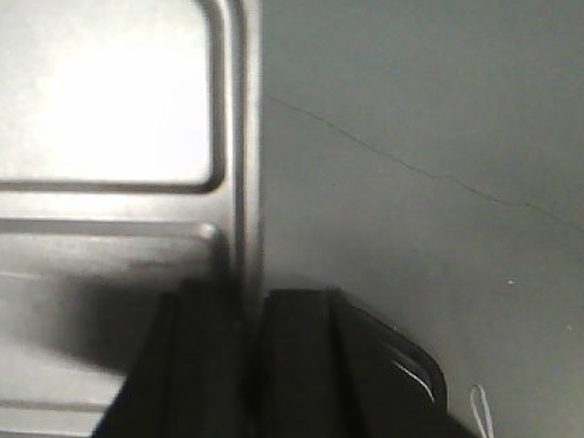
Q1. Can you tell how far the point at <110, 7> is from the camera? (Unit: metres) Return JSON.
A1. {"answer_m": 0.107}

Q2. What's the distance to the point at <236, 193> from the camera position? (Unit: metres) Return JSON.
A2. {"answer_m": 0.115}

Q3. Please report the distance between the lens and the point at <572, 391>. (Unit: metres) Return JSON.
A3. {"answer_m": 1.021}

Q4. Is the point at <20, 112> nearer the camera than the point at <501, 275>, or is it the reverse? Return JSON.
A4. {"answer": "point at <20, 112>"}

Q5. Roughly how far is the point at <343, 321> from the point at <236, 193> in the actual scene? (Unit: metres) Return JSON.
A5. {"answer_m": 0.028}

